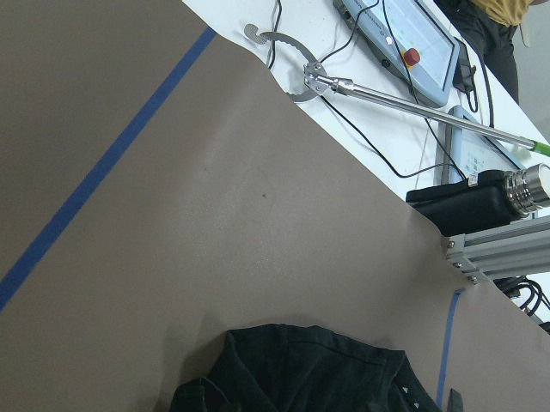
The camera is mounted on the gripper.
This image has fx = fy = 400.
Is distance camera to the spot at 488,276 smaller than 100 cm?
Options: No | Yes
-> Yes
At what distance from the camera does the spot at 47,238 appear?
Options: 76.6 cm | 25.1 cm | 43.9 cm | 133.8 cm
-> 25.1 cm
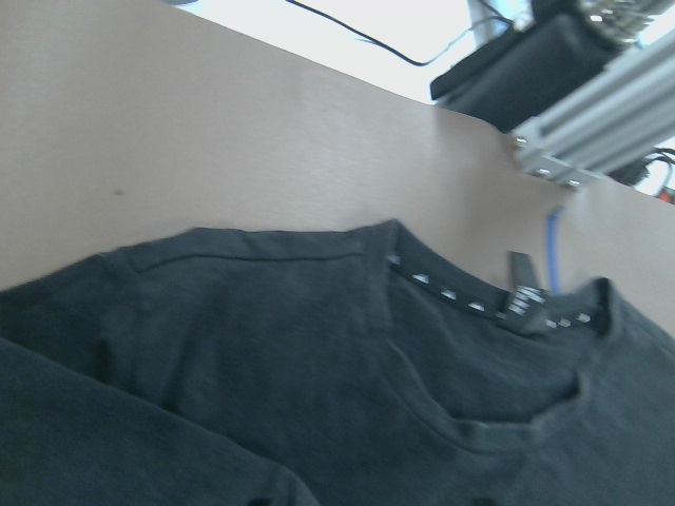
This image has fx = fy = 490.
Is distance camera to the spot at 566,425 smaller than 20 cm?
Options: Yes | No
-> No
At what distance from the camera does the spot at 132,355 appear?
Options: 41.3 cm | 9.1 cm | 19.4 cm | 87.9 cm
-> 19.4 cm
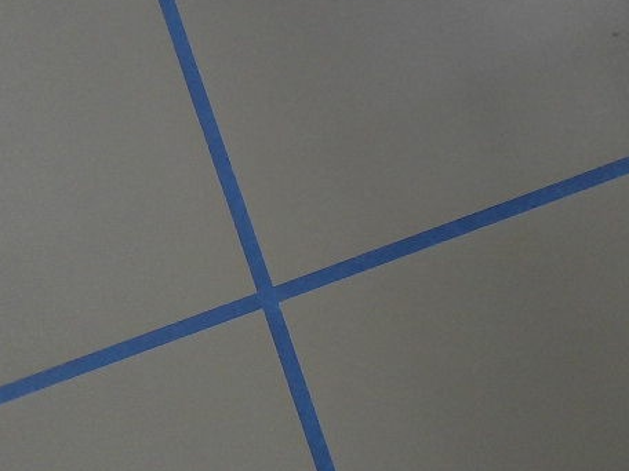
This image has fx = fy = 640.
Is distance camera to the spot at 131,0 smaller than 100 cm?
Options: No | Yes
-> Yes
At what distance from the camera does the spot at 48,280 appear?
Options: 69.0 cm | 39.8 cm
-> 39.8 cm
